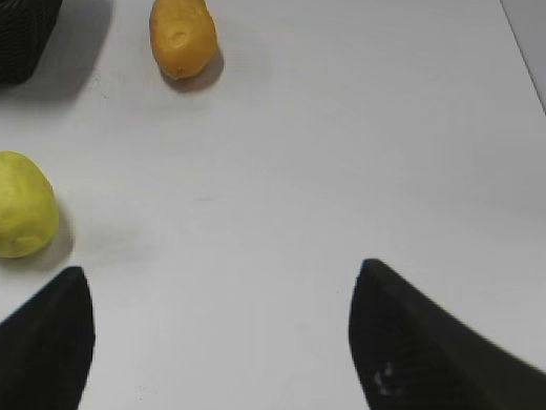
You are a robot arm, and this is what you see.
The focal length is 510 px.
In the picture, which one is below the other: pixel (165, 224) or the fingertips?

The fingertips.

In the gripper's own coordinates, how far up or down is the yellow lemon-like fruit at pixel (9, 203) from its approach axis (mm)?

Down: 68 mm.

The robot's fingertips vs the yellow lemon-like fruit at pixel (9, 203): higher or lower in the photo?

Lower.

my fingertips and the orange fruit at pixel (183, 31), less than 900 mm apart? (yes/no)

Yes.

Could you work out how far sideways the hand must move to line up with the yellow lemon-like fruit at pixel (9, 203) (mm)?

Left: 134 mm.

